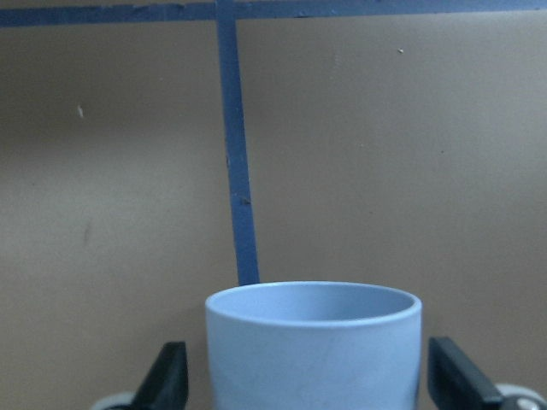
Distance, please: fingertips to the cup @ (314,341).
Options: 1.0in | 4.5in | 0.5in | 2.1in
1.0in

